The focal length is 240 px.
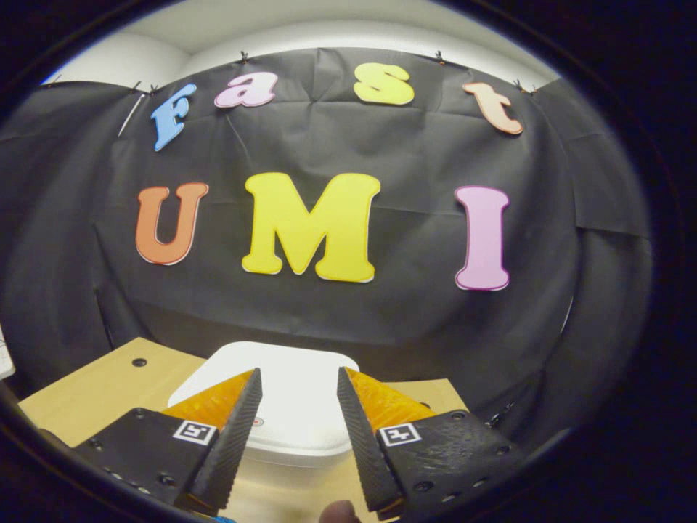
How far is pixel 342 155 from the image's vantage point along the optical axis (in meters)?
0.539

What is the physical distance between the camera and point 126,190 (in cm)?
52.5

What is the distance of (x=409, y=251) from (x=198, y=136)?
75.3 cm

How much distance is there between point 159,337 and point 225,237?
1.581ft

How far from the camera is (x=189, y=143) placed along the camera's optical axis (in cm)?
53.2

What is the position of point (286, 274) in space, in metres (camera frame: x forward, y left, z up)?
(0.548, 0.149, -0.035)

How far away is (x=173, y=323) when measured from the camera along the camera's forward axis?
1.782ft

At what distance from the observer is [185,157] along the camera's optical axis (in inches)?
21.03

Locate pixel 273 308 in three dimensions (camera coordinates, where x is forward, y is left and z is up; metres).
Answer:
(0.550, 0.185, -0.134)

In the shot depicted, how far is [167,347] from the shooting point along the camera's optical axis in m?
0.543

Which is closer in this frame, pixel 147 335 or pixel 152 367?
pixel 152 367

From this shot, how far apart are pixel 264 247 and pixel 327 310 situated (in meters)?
0.234

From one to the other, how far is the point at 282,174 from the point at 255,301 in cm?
37.4

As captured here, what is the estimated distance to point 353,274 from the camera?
1.795ft

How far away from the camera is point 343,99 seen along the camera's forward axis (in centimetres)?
53.0
